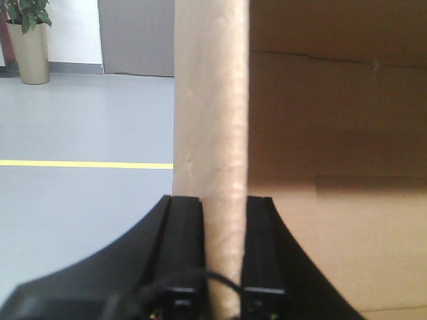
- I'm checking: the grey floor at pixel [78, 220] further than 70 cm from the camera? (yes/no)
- Yes
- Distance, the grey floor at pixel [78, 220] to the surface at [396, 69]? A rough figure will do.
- 146 cm
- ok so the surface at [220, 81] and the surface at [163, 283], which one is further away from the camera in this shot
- The surface at [220, 81]
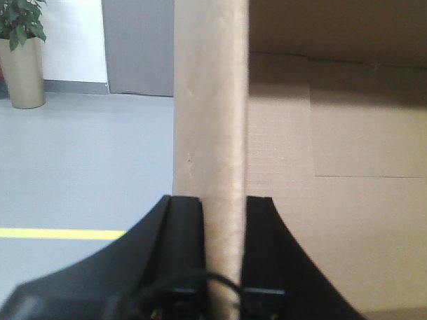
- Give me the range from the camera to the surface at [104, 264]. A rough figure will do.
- 7 cm
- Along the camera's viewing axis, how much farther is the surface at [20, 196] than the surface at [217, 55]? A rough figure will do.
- 161 cm
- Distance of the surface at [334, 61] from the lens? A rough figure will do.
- 35 cm
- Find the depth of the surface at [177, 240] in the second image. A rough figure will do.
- 9 cm
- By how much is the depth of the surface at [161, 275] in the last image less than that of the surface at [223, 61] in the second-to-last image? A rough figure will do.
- 3 cm
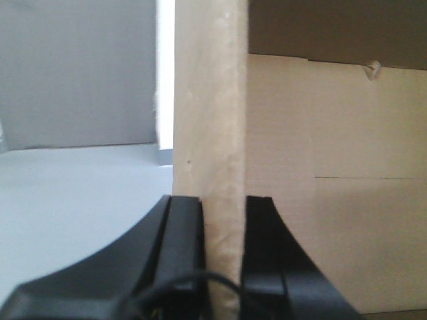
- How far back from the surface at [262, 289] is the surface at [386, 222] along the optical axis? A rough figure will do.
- 28 cm
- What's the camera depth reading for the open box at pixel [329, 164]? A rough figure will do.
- 36 cm
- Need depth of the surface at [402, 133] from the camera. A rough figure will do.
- 37 cm
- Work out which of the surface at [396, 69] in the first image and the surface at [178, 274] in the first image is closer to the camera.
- The surface at [178, 274] in the first image
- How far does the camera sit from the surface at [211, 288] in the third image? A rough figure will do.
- 8 cm
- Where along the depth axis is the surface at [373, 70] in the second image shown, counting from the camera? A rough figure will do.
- 36 cm
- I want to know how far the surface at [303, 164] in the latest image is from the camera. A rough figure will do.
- 36 cm
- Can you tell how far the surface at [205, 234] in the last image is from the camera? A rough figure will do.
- 9 cm
